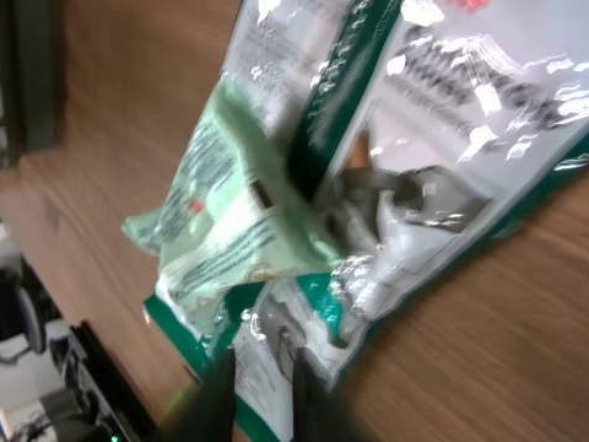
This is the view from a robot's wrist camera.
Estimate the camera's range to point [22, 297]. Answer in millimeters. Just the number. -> 2130
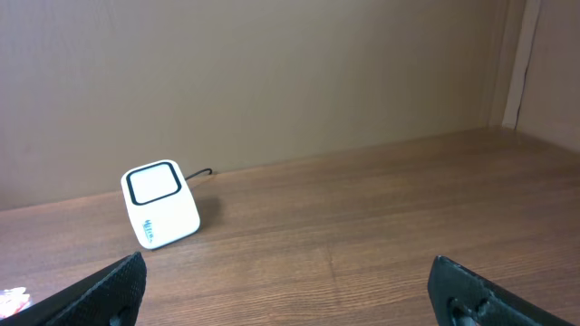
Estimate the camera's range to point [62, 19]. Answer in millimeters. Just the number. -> 497
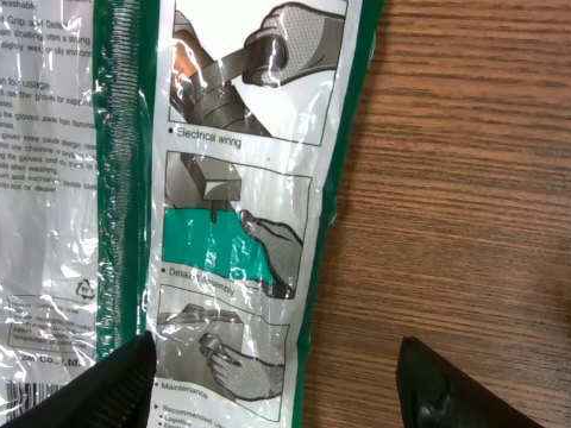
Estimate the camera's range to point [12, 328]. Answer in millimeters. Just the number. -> 148
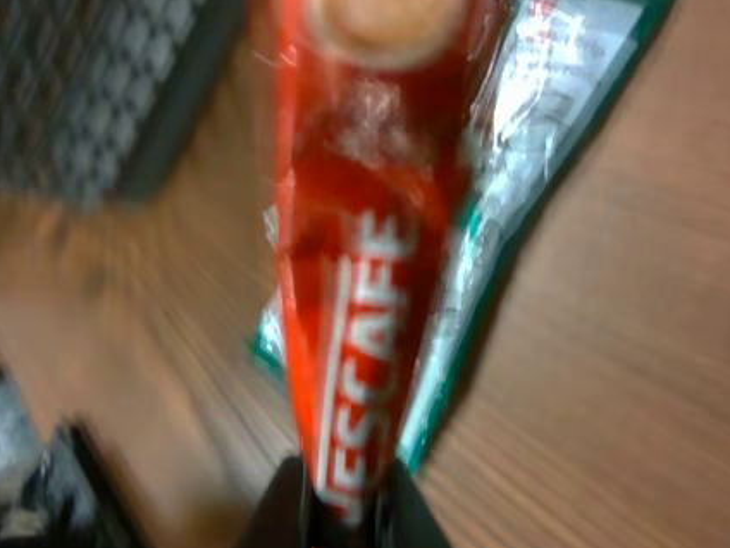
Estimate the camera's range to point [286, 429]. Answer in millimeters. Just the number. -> 352
